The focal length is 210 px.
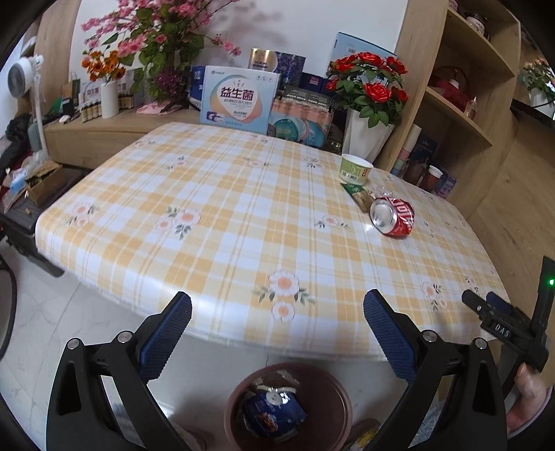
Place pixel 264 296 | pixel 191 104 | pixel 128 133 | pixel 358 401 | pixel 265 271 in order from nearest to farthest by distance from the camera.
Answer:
pixel 264 296, pixel 265 271, pixel 358 401, pixel 128 133, pixel 191 104

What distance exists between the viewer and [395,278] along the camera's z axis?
0.999 feet

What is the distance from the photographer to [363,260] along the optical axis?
318 millimetres

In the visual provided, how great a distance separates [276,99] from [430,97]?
56.3cm

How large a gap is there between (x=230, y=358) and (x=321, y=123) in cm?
80.1

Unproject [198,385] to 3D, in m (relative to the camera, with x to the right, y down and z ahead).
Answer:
(-0.237, 0.471, 0.492)

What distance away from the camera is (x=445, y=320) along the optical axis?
0.835 feet

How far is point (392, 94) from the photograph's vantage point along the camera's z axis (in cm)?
52.9

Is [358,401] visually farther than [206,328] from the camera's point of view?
Yes

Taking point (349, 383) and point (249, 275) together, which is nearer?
point (249, 275)

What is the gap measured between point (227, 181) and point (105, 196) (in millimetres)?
242

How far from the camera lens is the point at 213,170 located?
1.359 feet

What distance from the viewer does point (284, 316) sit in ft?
0.744

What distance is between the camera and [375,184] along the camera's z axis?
0.550 m

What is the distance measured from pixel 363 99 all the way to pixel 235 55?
55.0 centimetres

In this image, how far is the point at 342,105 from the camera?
23.66 inches

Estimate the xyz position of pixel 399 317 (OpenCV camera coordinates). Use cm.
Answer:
(5.5, 3.9, 7.8)

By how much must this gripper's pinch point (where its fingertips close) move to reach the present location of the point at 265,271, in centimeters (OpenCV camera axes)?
(-1.3, 1.7, 13.6)

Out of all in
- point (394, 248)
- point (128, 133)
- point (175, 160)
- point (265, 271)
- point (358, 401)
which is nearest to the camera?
point (265, 271)

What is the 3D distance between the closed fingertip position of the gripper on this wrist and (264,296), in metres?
0.118

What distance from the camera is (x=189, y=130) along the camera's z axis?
569 millimetres

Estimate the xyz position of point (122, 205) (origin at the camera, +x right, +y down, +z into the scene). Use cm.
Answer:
(-25.8, -4.2, 28.9)

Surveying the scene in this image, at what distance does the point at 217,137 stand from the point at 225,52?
2.025 feet

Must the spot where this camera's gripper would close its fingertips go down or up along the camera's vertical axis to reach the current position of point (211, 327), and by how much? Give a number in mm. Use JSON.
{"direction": "down", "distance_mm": 72}

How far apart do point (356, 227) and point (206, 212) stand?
0.866ft

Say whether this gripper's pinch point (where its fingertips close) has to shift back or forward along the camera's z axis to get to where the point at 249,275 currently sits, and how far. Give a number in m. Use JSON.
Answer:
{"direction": "forward", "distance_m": 0.126}

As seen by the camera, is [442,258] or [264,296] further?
[442,258]
